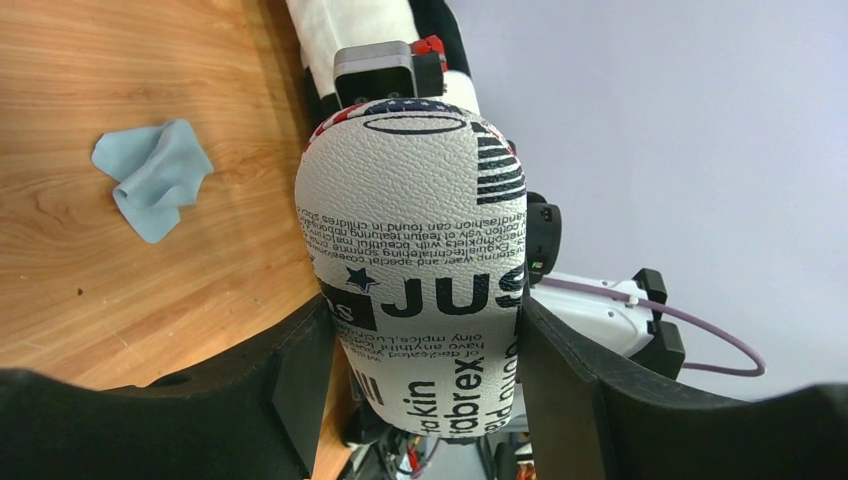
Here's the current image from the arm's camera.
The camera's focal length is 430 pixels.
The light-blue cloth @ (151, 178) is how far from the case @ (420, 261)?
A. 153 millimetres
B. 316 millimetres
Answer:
B
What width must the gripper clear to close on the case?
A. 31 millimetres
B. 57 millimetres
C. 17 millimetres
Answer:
B
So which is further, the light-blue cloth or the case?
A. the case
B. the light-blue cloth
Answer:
B
